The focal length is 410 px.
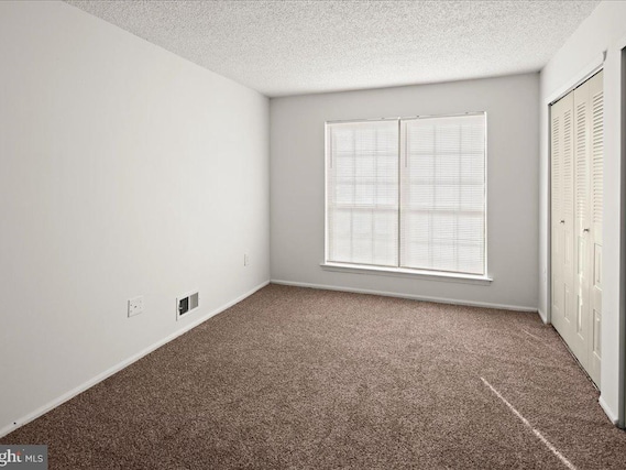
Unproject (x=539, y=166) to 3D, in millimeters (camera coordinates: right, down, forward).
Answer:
(2318, -696, 4081)

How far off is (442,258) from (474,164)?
1.11 meters

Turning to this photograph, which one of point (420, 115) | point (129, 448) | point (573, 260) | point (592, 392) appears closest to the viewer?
point (129, 448)

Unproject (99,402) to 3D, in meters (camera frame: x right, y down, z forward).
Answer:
(-1.33, 1.04, 2.56)

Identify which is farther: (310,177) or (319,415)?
(310,177)

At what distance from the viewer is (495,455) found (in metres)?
1.97

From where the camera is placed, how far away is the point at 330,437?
215 centimetres

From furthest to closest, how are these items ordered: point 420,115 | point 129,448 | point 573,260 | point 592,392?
point 420,115, point 573,260, point 592,392, point 129,448

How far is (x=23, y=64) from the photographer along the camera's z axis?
2309 millimetres

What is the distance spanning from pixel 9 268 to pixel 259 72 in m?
2.79

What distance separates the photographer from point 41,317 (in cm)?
245

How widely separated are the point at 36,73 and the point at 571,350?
13.6ft

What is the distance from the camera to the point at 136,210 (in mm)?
3170

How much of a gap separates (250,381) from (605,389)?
221cm

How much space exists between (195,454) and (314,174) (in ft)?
12.1

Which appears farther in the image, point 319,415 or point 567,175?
point 567,175

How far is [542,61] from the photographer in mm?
3688

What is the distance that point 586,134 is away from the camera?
2.76 meters

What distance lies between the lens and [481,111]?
4.31 meters

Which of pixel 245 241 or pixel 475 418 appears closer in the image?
pixel 475 418

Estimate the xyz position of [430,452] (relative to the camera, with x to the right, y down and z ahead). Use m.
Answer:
(0.59, 1.09, 2.00)

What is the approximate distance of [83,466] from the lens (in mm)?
1955

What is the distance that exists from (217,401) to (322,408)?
66 cm
